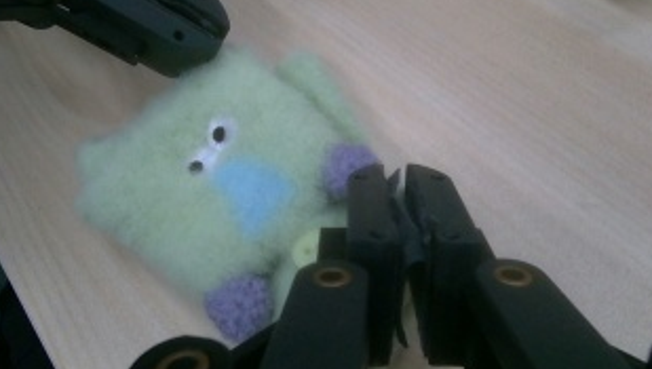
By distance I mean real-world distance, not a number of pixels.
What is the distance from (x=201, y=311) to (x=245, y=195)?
42 millimetres

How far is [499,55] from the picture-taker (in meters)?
0.14

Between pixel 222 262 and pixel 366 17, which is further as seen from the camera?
pixel 366 17

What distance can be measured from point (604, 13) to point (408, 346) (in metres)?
0.12

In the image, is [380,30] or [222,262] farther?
[380,30]

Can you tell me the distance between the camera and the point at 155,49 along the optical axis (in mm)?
141

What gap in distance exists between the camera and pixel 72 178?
6.79 inches

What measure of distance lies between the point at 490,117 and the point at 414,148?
25mm

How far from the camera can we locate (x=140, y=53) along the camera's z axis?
14.3 cm

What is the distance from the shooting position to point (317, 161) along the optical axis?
0.398 feet

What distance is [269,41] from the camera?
171 mm

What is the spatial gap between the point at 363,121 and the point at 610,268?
0.269 feet

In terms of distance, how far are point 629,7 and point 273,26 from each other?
0.12 metres

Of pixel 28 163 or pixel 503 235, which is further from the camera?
pixel 28 163

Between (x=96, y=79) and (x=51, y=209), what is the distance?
0.06 metres

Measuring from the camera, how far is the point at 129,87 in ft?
0.59

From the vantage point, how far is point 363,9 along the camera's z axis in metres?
0.17

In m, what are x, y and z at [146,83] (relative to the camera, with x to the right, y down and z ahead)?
(-0.069, -0.039, 0.179)

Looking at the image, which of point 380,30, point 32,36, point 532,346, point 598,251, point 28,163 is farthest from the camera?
point 32,36

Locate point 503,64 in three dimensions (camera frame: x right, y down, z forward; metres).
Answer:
(0.057, -0.039, 0.143)

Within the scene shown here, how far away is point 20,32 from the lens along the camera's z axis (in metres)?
0.21

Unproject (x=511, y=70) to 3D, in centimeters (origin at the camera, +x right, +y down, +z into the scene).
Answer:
(5.9, -3.6, 14.1)

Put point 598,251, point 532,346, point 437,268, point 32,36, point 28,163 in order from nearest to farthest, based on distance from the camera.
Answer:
1. point 532,346
2. point 437,268
3. point 598,251
4. point 28,163
5. point 32,36
